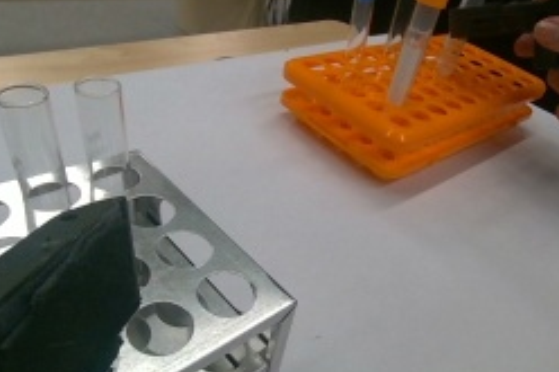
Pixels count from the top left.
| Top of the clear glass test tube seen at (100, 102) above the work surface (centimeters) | 11.0 |
